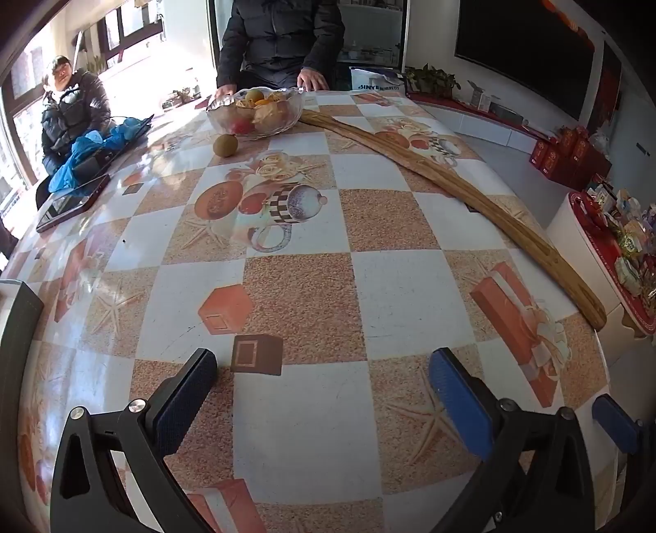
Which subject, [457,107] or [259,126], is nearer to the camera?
[259,126]

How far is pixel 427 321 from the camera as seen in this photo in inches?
4.87

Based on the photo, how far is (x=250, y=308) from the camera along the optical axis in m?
0.129

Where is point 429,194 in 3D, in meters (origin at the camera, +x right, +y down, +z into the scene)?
(0.090, -0.071, 0.189)

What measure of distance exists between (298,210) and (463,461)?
0.183 meters

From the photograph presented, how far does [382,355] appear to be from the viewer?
0.114m

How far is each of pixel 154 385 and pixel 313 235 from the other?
13.0 cm

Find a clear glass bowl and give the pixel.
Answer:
[286,119]

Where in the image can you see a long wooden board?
(450, 185)

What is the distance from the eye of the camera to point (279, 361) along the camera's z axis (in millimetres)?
113

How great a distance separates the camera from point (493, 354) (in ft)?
0.362

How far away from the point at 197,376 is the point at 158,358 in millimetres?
42

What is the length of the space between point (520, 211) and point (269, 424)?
0.841 ft

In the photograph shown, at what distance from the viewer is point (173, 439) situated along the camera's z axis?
0.062 meters

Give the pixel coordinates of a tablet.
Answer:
[69, 203]

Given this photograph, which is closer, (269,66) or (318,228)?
(318,228)

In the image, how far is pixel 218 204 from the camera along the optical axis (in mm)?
181

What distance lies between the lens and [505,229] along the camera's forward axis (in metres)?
0.158

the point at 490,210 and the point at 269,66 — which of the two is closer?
the point at 490,210

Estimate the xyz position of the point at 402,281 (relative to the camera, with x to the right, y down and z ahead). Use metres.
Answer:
(0.046, 0.001, 0.139)
